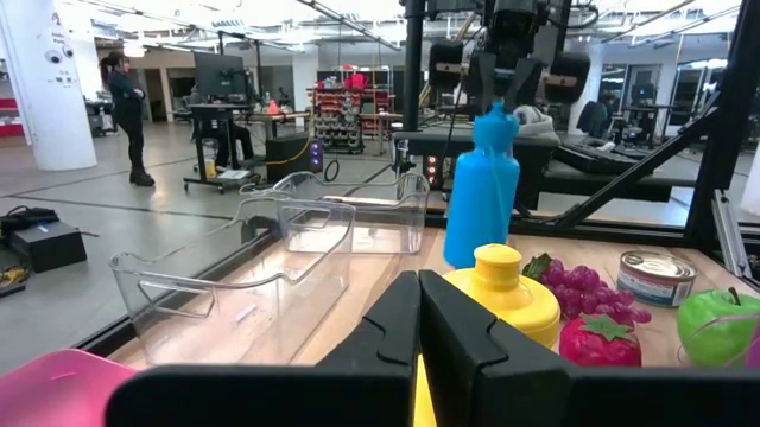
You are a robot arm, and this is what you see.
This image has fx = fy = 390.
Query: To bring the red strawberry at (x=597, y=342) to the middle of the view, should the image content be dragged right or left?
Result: left
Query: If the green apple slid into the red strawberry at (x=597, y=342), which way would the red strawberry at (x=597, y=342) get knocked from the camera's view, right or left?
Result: left
